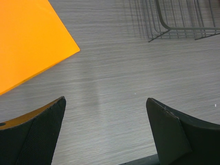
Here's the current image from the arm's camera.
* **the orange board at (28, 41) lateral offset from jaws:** 19.3 centimetres to the left
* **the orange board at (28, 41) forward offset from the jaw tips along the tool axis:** 20.3 centimetres
